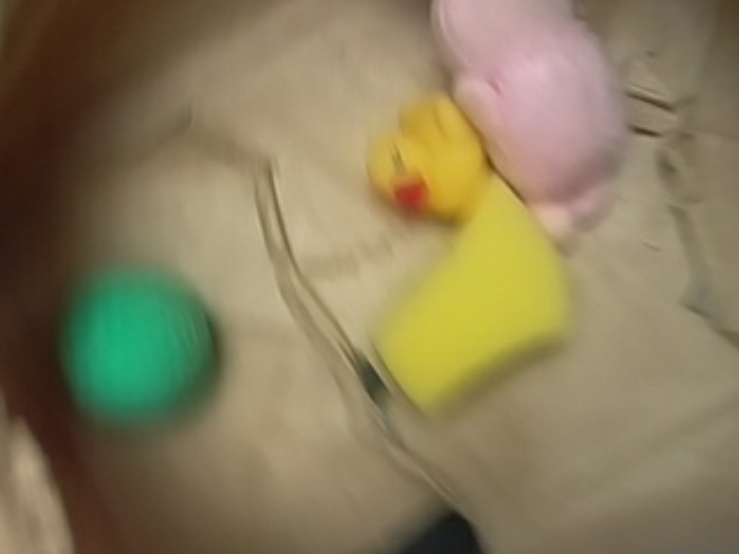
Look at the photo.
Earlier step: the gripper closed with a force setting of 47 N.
Quick one: depth of the green ball located at (137, 345)? Answer in a sentence.
It's about 20.0 cm away.
What's the straight distance from the spot at pixel (658, 108) over to the spot at pixel (601, 167)? Tell me briefly.
roughly 3.2 cm
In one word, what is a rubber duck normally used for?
Play
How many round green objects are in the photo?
Just one
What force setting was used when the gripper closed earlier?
47 N
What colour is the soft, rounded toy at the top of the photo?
It is pink.
Give the 3D distance separating the green ball located at (137, 345) and the spot at pixel (653, 178). Answer in a sentence.
I'd say 15.2 cm.
